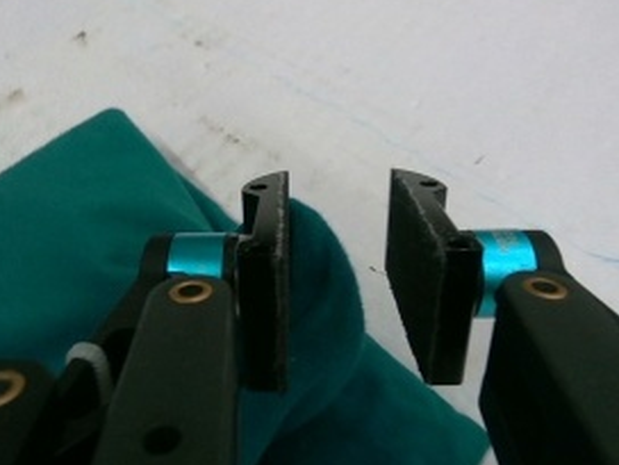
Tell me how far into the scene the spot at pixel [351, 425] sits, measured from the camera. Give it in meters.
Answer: 0.124 m
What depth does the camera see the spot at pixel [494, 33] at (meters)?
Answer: 0.228 m
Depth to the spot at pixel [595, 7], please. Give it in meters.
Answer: 0.228 m
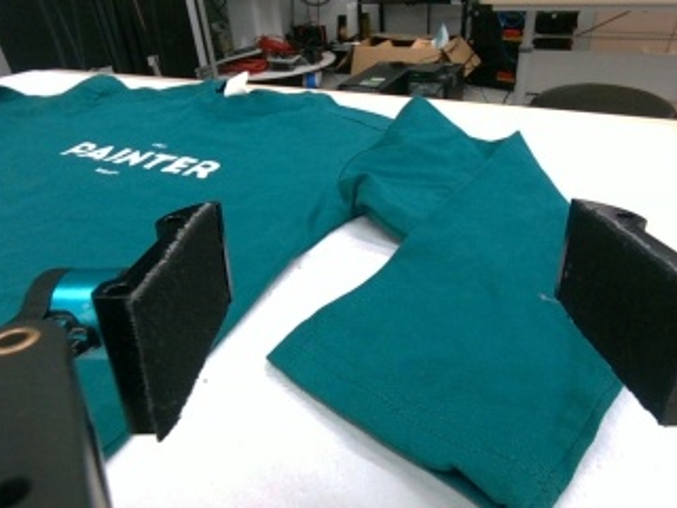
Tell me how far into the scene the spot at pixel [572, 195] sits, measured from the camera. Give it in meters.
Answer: 0.269 m
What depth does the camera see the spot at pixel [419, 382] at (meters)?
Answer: 0.158 m
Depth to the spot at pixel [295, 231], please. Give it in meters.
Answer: 0.246 m
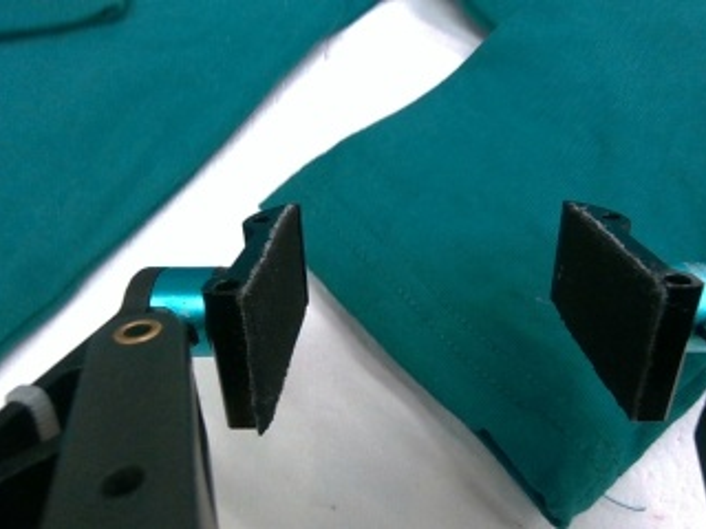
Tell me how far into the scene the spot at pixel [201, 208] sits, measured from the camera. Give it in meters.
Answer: 0.134 m
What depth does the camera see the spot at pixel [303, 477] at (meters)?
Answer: 0.101 m
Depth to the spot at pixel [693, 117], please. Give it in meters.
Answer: 0.126 m
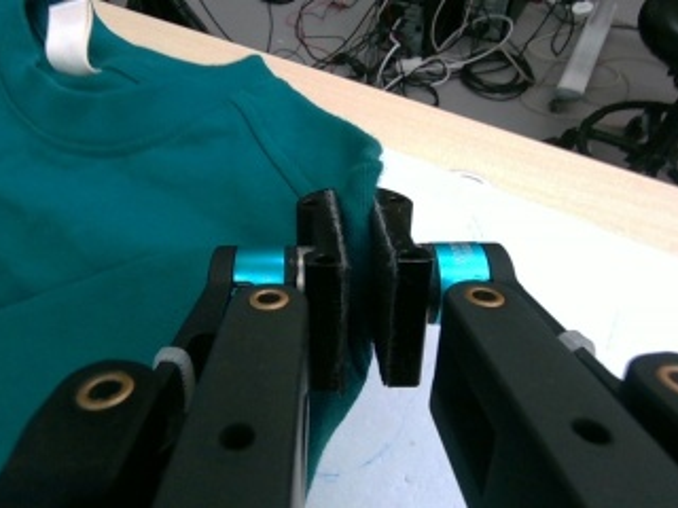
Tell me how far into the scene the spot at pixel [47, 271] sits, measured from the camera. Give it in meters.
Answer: 0.198 m
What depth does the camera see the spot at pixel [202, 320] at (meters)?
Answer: 0.080 m
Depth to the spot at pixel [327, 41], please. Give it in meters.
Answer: 1.550 m
